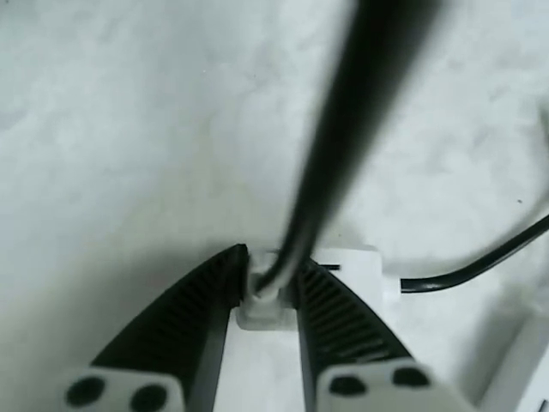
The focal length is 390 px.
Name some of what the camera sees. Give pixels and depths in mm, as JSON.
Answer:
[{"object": "white plug", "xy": [260, 313], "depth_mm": 122}]

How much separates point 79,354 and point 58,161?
0.07 meters

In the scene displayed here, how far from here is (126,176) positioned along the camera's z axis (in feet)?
0.47

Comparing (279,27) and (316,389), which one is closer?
(316,389)

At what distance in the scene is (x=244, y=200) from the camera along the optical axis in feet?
0.47

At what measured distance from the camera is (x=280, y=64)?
0.502 feet

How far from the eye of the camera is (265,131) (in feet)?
0.49

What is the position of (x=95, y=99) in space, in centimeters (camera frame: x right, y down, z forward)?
(-6.5, -3.8, 14.6)

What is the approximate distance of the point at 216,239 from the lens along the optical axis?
0.14 meters

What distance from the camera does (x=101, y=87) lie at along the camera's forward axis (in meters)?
0.15

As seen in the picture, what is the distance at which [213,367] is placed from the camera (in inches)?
3.84

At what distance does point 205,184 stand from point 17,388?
0.304 ft

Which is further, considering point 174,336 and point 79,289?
point 79,289

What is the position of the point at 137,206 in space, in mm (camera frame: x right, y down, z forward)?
(-48, 2, 141)

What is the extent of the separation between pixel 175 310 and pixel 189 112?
0.257ft

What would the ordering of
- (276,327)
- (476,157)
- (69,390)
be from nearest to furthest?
(69,390) → (276,327) → (476,157)

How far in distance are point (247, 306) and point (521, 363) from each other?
9.7 centimetres

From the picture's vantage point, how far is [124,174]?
14.2 cm
